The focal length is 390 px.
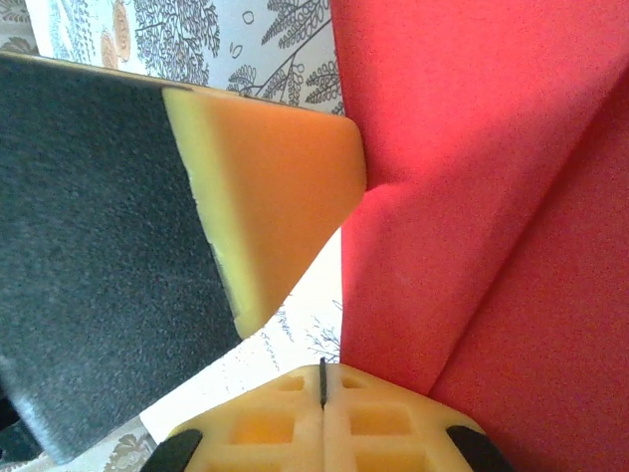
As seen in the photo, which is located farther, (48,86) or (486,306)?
(486,306)

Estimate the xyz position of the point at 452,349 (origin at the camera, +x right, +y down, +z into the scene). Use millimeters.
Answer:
(24, 20, 68)

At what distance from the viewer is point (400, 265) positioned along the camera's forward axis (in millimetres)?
74

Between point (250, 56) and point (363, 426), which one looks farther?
point (250, 56)

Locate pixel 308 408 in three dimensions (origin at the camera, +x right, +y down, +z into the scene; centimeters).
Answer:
(-0.1, 3.1, 6.9)

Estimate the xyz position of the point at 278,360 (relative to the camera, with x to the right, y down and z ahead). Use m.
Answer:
(-0.012, 0.041, 0.129)

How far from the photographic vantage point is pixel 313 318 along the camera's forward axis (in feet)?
0.344

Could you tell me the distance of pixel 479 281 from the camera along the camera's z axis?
6.1 cm

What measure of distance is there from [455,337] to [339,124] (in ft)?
0.137

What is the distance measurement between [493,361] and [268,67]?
0.081 meters

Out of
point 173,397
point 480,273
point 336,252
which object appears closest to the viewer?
point 480,273

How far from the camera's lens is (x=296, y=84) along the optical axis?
88mm

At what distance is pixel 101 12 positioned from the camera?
21.0 centimetres

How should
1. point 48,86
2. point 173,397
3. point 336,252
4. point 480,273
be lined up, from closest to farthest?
point 48,86 → point 480,273 → point 336,252 → point 173,397

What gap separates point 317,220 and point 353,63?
1.22 inches

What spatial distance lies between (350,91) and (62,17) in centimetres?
34.9

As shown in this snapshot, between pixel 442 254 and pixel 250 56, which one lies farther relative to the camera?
pixel 250 56

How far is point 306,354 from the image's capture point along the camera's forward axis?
11.3 centimetres

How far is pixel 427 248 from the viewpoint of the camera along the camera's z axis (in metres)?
0.068

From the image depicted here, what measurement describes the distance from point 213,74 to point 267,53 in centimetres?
3.2

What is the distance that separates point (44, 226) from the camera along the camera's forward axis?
0.147ft

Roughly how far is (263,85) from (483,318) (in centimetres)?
7.5

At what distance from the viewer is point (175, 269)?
0.051 m
